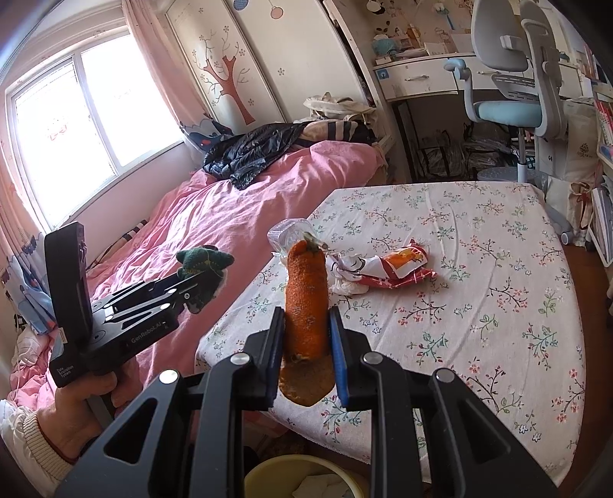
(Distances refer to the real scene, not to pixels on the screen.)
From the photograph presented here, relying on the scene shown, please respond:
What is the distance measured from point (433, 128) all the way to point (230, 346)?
1.78m

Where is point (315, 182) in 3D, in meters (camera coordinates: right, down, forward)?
(0.024, -0.205, 0.619)

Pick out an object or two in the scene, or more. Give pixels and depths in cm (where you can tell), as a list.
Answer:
- orange peel strip [306,302]: 11.5 cm
- yellow bin [303,476]

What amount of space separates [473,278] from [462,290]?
0.02 meters

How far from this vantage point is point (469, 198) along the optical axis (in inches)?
13.98

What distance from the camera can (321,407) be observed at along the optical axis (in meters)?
0.19

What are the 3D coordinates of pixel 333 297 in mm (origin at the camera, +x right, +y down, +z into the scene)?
(36, 53, 312)

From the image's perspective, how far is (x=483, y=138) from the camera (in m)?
1.04

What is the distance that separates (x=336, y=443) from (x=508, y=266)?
283 mm

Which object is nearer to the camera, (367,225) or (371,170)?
(367,225)

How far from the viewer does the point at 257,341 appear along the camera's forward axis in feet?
0.31

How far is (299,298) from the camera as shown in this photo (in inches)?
4.62

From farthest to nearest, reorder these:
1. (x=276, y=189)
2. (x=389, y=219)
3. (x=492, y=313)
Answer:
(x=276, y=189), (x=389, y=219), (x=492, y=313)

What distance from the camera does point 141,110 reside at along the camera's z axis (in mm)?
1135

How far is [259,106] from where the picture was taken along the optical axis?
1343mm

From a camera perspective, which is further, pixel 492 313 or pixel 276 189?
pixel 276 189

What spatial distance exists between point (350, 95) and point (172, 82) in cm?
119.7

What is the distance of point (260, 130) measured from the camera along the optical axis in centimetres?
108.9
